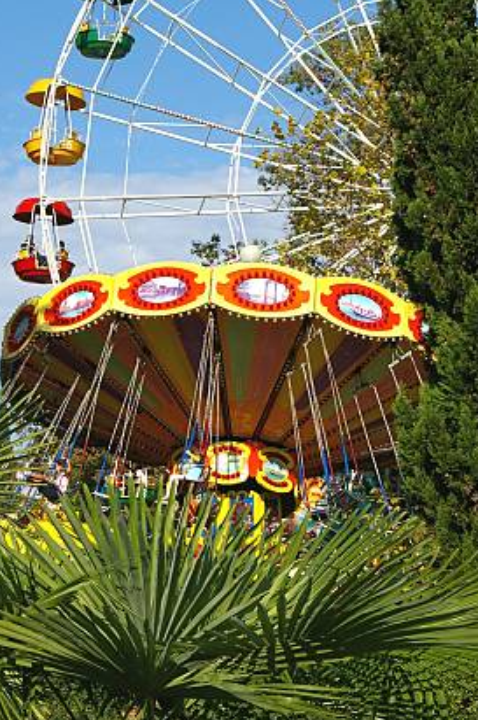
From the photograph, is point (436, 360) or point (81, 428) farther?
point (81, 428)

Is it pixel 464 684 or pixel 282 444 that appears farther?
pixel 282 444

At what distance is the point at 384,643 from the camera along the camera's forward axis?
183 inches

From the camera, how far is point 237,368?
1566 centimetres

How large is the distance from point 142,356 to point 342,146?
7191mm

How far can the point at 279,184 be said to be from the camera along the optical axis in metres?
26.7

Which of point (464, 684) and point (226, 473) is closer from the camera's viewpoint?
point (464, 684)

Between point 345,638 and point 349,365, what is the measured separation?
11.4 metres

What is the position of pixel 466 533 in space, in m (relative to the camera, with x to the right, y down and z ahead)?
(1.60, 1.22, 8.83)

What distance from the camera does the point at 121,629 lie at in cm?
411

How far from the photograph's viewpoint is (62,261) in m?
18.8

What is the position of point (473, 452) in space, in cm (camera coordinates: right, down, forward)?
(165, 65, 880)

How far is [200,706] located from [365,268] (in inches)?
849

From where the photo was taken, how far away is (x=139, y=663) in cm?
423

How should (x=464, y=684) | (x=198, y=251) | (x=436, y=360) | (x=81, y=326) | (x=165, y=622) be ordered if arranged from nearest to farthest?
(x=165, y=622)
(x=464, y=684)
(x=436, y=360)
(x=81, y=326)
(x=198, y=251)

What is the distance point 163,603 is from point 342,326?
10371 mm

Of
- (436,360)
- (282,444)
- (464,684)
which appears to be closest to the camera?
(464,684)

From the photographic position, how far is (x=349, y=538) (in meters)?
5.02

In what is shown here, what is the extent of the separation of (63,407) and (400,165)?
24.4 ft

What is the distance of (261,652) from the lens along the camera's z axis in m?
4.51

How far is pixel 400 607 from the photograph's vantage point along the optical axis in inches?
180

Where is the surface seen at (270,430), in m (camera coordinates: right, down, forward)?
(0.43, 0.96, 17.20)

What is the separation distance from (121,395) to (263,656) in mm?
12639
